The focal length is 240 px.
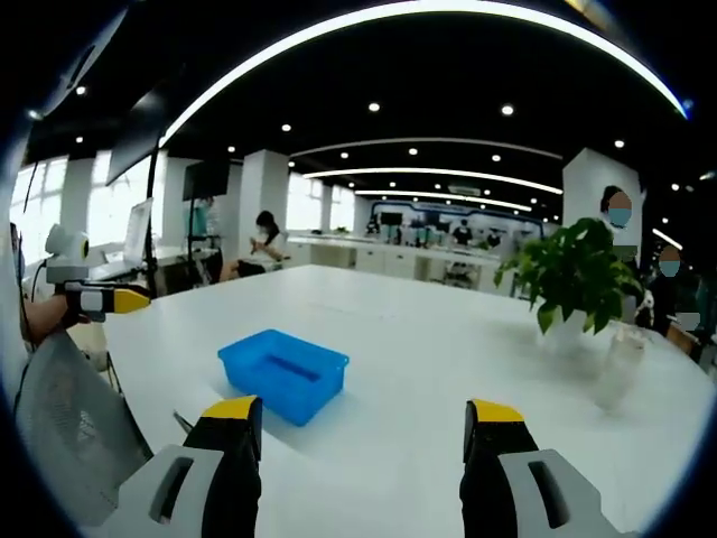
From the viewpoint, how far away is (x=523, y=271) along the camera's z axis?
19.20 inches

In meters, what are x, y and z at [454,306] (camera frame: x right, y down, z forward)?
(0.325, 0.069, 0.788)

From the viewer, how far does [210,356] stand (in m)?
0.359

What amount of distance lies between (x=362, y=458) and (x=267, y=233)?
237.6 cm

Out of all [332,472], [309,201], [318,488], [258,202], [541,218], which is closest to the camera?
[318,488]

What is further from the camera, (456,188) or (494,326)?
(456,188)

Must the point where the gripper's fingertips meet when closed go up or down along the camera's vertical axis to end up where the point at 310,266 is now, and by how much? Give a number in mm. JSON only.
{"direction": "up", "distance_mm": 180}

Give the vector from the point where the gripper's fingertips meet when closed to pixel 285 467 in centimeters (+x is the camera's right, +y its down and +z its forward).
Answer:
(-8.4, 12.7, 5.9)

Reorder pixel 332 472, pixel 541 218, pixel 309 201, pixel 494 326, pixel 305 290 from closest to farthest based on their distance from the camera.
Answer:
pixel 332 472 → pixel 494 326 → pixel 305 290 → pixel 541 218 → pixel 309 201

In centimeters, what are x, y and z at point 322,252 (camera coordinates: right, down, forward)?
(-59.8, -51.4, 351.3)

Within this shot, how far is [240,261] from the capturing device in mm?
2043

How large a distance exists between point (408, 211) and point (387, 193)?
2.194ft

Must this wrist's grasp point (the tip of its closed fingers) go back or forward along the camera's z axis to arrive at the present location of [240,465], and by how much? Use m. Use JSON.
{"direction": "back", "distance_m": 0.050}

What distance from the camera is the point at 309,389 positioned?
0.813ft

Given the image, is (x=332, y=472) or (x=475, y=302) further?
(x=475, y=302)

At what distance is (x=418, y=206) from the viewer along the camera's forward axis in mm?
5164

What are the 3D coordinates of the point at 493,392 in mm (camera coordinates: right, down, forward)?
(221, 178, 325)

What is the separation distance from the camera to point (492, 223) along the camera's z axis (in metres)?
4.498

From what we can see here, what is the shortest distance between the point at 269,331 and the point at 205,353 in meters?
0.144

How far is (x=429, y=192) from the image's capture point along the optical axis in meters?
4.927

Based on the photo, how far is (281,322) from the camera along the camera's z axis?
0.556 m

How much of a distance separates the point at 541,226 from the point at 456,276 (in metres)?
2.458

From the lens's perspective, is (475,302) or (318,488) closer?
(318,488)

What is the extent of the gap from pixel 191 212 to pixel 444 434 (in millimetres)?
2078

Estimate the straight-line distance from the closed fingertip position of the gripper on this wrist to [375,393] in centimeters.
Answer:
22.7

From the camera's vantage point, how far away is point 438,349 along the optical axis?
0.481m

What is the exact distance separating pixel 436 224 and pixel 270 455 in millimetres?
5420
